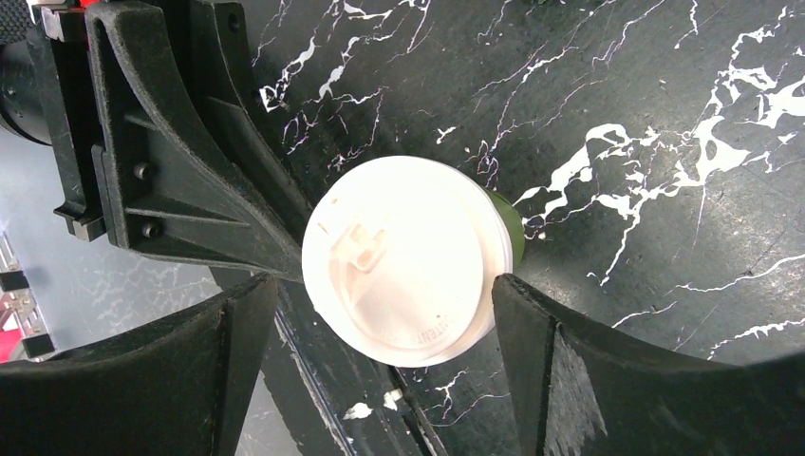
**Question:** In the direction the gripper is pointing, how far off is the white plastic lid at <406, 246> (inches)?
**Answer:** 0.7 inches in the pointing direction.

